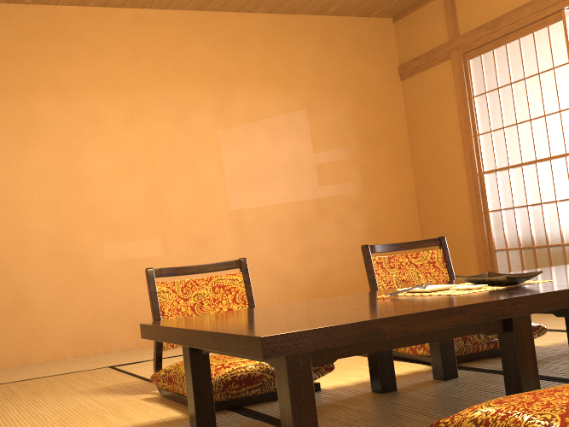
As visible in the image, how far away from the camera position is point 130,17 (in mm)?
5582

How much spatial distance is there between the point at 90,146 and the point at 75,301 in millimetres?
1105

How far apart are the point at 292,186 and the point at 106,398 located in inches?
120

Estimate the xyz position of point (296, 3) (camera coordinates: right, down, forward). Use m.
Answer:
(0.09, -1.65, 5.96)

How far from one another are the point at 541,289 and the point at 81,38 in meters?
4.15

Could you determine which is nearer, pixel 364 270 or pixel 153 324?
pixel 153 324

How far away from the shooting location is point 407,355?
3.49m

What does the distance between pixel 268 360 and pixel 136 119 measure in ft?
12.6

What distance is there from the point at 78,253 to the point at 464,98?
314 cm

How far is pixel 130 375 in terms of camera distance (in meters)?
3.97

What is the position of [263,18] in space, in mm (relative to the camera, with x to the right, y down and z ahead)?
(-173, -1574, 6082)

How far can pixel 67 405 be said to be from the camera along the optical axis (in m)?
3.22

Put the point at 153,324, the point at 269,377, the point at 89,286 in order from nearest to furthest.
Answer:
the point at 153,324, the point at 269,377, the point at 89,286

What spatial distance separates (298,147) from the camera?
610 centimetres

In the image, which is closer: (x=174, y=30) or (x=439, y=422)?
(x=439, y=422)

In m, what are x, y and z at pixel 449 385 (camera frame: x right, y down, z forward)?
(0.60, 0.62, 2.78)

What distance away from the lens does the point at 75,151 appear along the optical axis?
5.29 metres

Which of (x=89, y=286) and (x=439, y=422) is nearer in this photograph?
(x=439, y=422)

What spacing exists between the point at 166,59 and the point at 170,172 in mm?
869

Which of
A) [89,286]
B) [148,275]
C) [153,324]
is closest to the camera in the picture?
[153,324]

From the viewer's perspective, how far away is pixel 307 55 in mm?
6231

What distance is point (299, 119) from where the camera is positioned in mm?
6135

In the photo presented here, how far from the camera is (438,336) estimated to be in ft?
6.76
